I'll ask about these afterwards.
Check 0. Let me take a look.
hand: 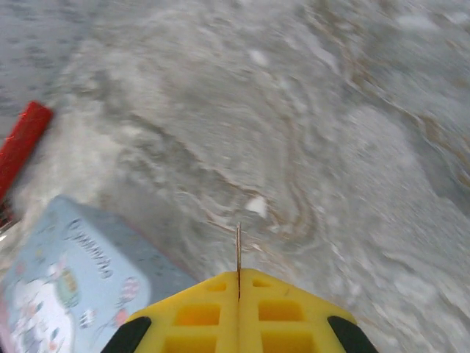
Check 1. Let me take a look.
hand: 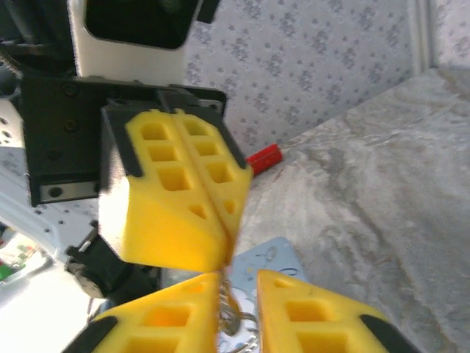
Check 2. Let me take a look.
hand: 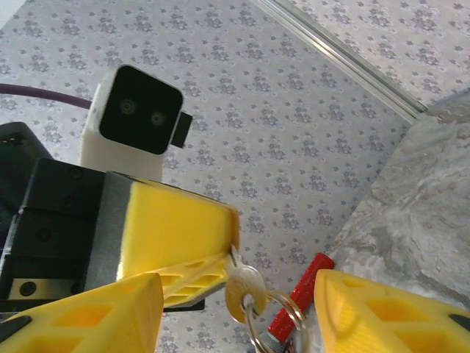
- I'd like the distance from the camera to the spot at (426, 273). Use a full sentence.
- The camera's distance to the spot at (426, 273) comes out to 37.3 centimetres.
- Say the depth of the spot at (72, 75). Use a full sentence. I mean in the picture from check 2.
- The spot at (72, 75) sits 68.3 centimetres from the camera.
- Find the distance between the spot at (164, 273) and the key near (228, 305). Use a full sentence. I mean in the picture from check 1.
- The Euclidean distance from the spot at (164, 273) to the key near (228, 305) measures 43.9 centimetres.
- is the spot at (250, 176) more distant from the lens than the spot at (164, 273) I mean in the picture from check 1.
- no
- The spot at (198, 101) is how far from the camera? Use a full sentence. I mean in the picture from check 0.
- The spot at (198, 101) appears at a camera distance of 35.3 centimetres.
